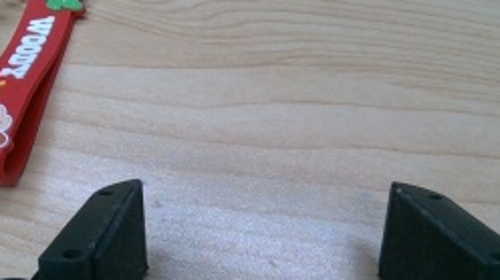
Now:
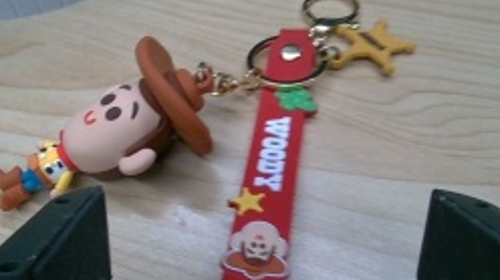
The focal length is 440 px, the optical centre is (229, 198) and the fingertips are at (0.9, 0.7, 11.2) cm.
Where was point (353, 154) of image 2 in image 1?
[119, 48]
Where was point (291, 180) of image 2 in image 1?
[40, 69]
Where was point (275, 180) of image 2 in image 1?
[21, 69]
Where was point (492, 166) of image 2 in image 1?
[252, 50]
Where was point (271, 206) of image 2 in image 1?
[8, 90]
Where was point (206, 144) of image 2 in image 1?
out of view
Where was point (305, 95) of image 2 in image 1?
out of view
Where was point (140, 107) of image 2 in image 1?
out of view
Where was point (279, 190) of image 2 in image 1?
[22, 77]
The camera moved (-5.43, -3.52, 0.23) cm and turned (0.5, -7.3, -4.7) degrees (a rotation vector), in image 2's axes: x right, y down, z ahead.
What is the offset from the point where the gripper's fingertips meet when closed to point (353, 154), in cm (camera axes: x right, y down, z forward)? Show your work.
Match in image 1: (119, 48)
Lens distortion: small
Corrected for the turn = (119, 48) rotated by (-0.5, 7.3, 4.7) degrees = (189, 49)
Parallax in x = 189 - 353 = -164 px
Pixels from centre = 189 - 229 = -40 px
Depth = (focal length * move right - pixels from centre * move ahead) / parallax = (440 * (-5.43) - (-40) * 0.23) / (-164) = (-2389.2 - (-9.2)) / (-164) = -2380 / (-164) = 14.5 cm
Right of the camera = (x - centre x) * depth / focal length = (353 - 229) * 14.5 / 440 = 4.1 cm
Down from the camera = (y - centre y) * depth / focal length = (154 - 198) * 14.5 / 440 = -1.4 cm
Offset = (right, down, depth) - fingertips = (4.1, -1.4, 14.5) - (0.9, 0.7, 11.2) = (3.2, -2.1, 3.3) cm
Between the fingers? no
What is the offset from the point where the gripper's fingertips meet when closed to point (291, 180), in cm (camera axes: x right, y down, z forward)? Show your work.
Match in image 1: (40, 69)
Lens distortion: small
Corrected for the turn = (40, 69) rotated by (-0.5, 7.3, 4.7) degrees = (114, 66)
Parallax in x = 114 - 291 = -177 px
Pixels from centre = 114 - 229 = -115 px
Depth = (focal length * move right - pixels from centre * move ahead) / parallax = (440 * (-5.43) - (-115) * 0.23) / (-177) = (-2389.2 - (-26.45)) / (-177) = -2362.75 / (-177) = 13.3 cm
Right of the camera = (x - centre x) * depth / focal length = (291 - 229) * 13.3 / 440 = 1.9 cm
Down from the camera = (y - centre y) * depth / focal length = (180 - 198) * 13.3 / 440 = -0.5 cm
Offset = (right, down, depth) - fingertips = (1.9, -0.5, 13.3) - (0.9, 0.7, 11.2) = (1.0, -1.2, 2.1) cm
Between the fingers? no
